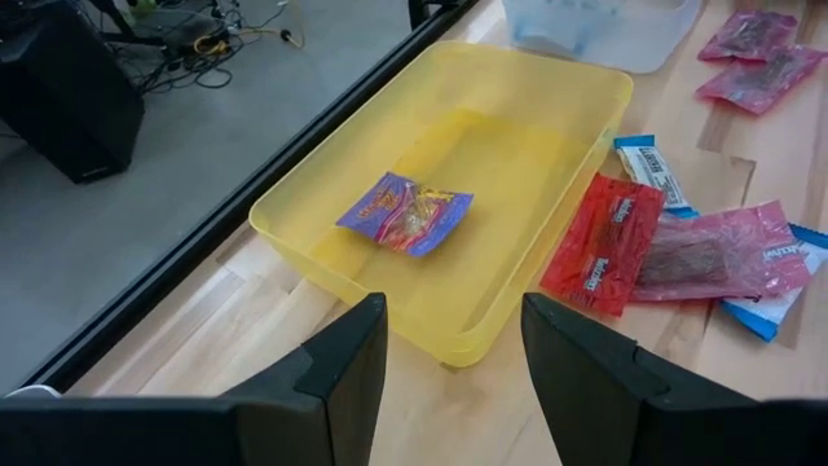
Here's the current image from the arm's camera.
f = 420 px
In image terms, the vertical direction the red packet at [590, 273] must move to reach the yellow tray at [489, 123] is up.
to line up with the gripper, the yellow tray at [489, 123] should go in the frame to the left.
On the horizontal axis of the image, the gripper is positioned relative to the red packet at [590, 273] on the left.
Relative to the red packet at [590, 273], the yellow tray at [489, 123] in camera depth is farther.
